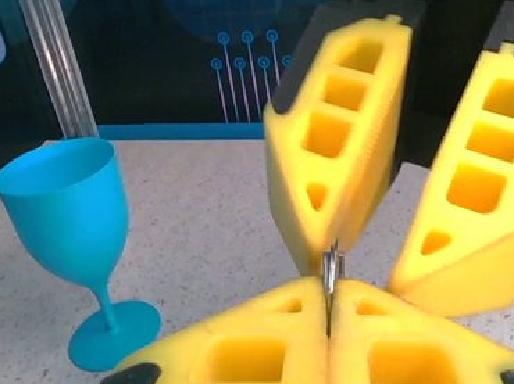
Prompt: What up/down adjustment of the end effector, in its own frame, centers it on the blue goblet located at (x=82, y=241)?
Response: down 17.7 centimeters

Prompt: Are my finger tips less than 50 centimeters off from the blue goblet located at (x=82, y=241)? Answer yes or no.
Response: yes

